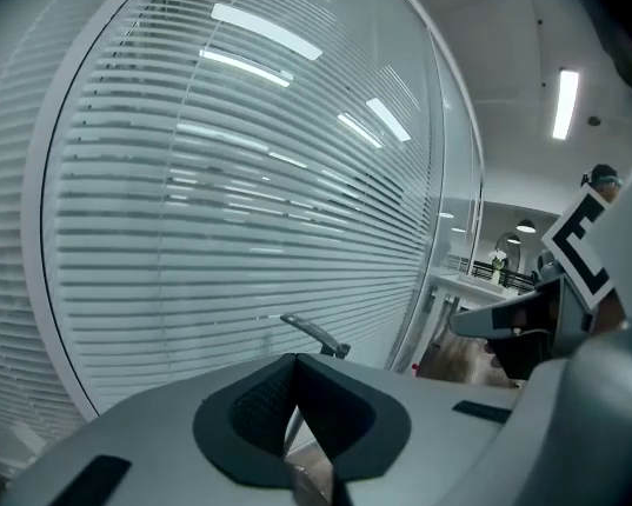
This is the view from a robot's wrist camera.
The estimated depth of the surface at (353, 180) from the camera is 37.2 centimetres.
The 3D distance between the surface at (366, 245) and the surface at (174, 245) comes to 39.8 centimetres.
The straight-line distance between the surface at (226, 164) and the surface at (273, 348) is 34.5 centimetres.
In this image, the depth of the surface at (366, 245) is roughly 44.1 centimetres.
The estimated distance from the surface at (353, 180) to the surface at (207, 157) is 28.3 centimetres.
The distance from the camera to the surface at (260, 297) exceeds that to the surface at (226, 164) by 7.6 centimetres.
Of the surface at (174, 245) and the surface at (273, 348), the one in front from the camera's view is the surface at (174, 245).
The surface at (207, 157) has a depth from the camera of 19.9 centimetres.
